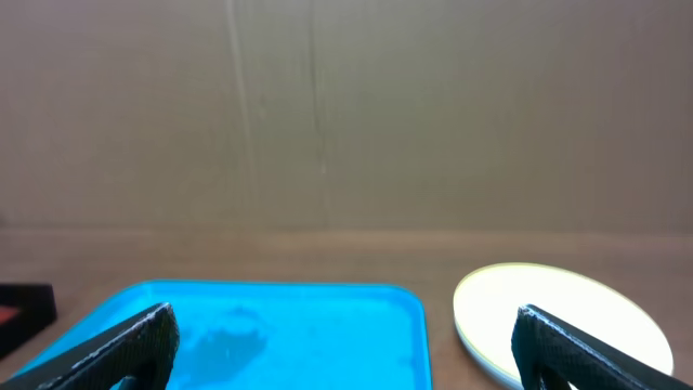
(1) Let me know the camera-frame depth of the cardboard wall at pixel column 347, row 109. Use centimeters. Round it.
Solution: Roughly 60cm.
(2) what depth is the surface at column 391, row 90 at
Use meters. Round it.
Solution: Roughly 0.58m.
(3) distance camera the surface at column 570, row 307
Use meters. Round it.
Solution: Roughly 0.39m.
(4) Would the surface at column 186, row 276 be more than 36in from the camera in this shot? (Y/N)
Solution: N.
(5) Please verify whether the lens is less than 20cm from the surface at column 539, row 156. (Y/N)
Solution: N.
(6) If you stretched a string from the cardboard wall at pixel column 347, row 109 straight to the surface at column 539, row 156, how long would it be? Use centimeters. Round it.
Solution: Roughly 32cm.
